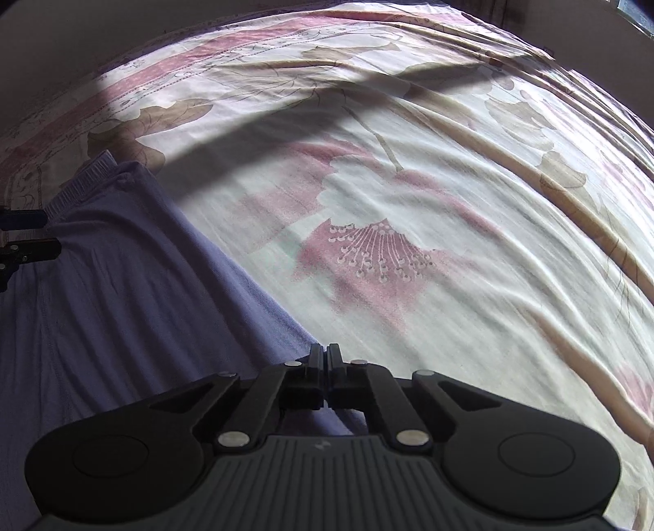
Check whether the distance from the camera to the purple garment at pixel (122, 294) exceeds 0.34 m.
Nope.
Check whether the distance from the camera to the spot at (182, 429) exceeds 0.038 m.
Yep.
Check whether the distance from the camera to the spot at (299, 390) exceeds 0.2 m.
Nope.
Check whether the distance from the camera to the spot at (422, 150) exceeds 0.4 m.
Nope.
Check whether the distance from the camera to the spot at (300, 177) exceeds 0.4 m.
Nope.
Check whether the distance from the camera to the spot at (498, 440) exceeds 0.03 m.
Yep.
